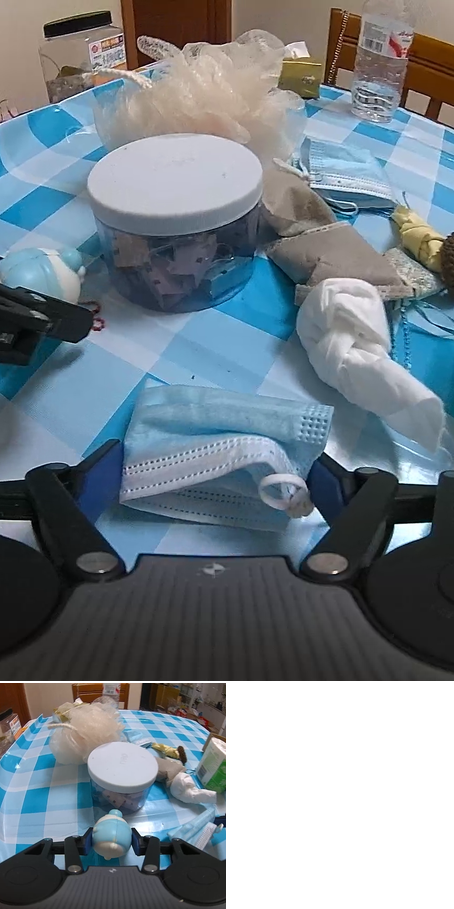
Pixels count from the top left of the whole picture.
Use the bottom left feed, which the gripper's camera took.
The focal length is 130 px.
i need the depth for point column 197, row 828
14.8 cm.
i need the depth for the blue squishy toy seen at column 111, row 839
11.5 cm.
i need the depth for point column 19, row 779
24.2 cm.
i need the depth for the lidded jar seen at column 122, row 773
15.7 cm.
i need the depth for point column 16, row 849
15.4 cm.
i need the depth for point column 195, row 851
7.1 cm.
